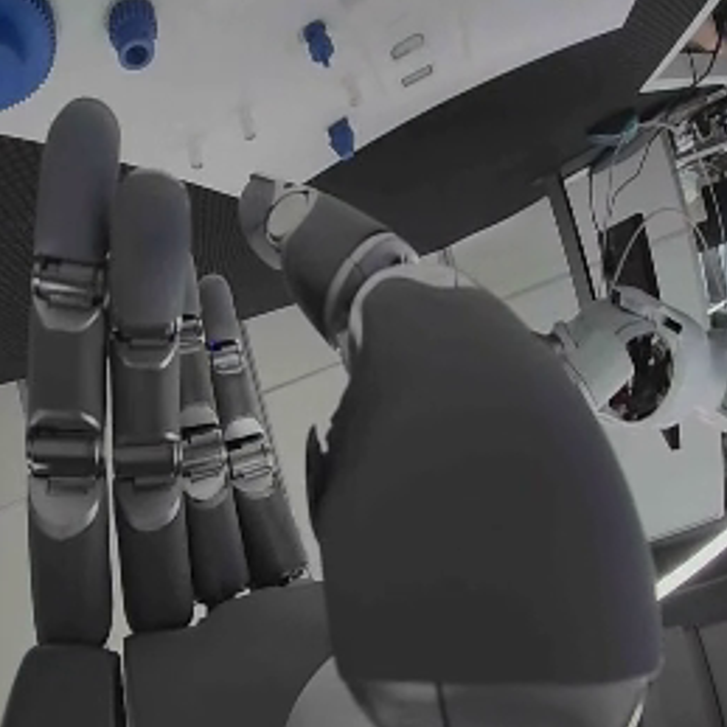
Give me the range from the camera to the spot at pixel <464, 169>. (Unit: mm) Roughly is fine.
568
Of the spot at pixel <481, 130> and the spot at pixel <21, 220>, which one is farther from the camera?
spot at pixel <481, 130>
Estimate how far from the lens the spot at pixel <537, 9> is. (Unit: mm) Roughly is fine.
215
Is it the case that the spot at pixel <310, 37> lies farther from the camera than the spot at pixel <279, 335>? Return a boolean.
false
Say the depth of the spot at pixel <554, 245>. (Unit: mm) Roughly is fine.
1327
